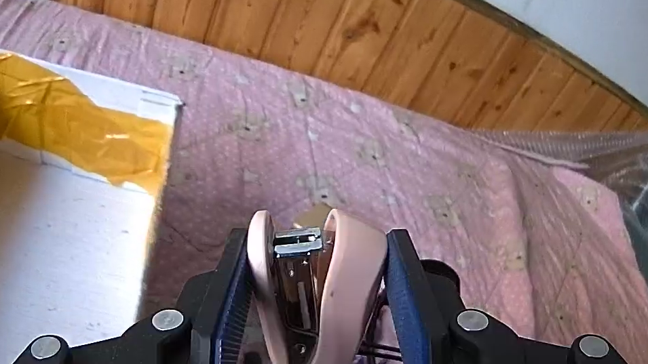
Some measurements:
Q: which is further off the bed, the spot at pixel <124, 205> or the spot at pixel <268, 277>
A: The spot at pixel <268, 277> is higher.
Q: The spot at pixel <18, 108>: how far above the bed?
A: Its height is 0.065 m.
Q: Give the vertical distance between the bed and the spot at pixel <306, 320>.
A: It's 0.212 m up.
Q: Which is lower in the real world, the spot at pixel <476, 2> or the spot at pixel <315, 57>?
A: The spot at pixel <315, 57> is lower.
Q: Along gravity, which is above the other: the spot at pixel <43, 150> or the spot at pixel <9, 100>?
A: The spot at pixel <9, 100> is higher.
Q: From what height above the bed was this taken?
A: The camera is at 0.317 m.
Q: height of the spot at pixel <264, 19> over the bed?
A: Its height is 0.066 m.
